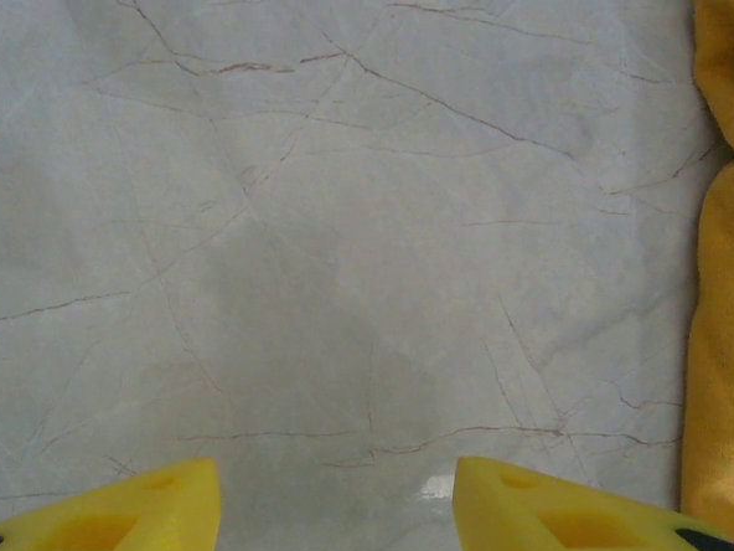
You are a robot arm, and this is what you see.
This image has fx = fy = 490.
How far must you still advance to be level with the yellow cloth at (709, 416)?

Approx. 2.5 cm.

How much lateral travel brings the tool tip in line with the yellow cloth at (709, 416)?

Right by 9.2 cm.

